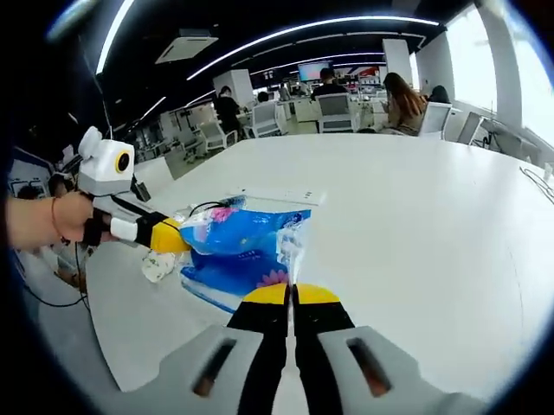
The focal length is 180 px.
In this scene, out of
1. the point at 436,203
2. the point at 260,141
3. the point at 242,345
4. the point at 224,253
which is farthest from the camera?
the point at 260,141

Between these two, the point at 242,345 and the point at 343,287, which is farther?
the point at 343,287

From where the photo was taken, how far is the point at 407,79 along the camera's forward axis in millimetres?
3535

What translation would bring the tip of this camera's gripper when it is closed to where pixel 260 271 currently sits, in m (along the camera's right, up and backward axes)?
(-0.032, 0.003, -0.004)

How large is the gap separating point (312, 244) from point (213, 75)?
21.712 feet

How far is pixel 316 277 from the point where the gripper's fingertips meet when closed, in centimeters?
13.6

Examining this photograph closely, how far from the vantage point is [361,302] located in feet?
0.645

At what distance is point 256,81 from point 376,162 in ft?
11.760

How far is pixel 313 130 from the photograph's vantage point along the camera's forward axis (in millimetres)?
4179

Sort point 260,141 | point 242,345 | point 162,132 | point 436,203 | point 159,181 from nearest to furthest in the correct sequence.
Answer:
point 242,345 < point 436,203 < point 260,141 < point 159,181 < point 162,132

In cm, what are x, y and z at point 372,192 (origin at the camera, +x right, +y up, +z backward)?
(19.9, 2.2, -39.2)

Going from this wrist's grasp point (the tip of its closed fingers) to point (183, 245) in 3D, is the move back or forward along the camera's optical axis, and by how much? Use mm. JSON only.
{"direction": "forward", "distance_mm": 36}

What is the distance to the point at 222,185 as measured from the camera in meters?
0.595

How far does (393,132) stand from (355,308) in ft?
5.645

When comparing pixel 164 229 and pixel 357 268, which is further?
pixel 357 268

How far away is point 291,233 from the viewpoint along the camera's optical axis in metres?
0.135

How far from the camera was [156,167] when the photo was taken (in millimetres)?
1726

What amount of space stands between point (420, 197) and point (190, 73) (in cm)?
607.2

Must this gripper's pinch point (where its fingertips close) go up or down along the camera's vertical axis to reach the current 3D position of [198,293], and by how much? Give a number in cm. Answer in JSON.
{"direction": "down", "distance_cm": 3.2}

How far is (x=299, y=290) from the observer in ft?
0.326

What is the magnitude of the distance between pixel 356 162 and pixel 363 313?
0.456m

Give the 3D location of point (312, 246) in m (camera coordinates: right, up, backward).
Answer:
(0.044, -0.076, -0.299)

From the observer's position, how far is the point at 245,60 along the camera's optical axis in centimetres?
443.0

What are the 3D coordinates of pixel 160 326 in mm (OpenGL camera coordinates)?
(-209, -206, -193)

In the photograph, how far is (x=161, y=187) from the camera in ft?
5.999

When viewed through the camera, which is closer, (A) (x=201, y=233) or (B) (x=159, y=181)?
(A) (x=201, y=233)

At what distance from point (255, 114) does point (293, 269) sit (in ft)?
9.765
